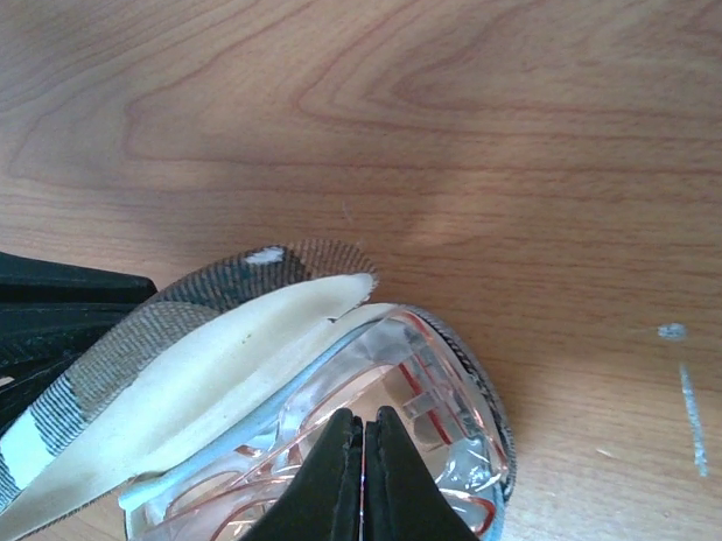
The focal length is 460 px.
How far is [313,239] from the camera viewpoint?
0.143m

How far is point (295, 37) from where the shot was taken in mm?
140

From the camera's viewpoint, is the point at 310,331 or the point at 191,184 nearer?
the point at 310,331

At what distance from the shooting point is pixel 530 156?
10.8cm

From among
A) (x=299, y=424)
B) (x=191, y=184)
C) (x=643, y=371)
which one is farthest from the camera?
(x=191, y=184)

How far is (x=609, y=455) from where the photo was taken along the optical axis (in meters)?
0.105

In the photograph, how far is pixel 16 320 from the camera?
4.15 inches

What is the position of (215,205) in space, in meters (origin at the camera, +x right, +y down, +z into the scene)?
(-0.052, -0.023, 0.164)

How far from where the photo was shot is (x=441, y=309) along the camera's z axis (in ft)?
0.404

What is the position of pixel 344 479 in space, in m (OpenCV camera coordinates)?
(-0.002, 0.030, 0.065)

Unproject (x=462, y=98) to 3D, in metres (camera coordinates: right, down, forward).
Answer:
(0.026, -0.044, 0.115)

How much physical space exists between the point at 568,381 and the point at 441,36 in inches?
3.61

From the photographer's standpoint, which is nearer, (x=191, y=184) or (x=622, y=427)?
(x=622, y=427)

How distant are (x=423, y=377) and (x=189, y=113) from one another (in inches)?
5.07

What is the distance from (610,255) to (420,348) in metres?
0.047

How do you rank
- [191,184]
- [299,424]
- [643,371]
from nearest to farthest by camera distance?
[643,371] < [299,424] < [191,184]

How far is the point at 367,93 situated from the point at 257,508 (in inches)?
4.75

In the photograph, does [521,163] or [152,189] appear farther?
[152,189]

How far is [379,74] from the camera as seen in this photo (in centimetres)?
12.6

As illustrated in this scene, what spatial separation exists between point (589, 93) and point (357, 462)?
3.59 inches

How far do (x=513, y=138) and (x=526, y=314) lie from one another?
0.043m

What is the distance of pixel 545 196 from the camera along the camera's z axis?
0.107 metres

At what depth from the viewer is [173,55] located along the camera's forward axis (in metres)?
0.169
